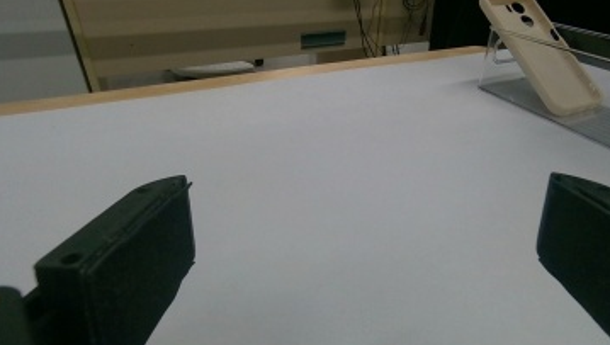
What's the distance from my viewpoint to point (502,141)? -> 325mm
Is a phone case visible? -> yes
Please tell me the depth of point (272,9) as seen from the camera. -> 1424mm
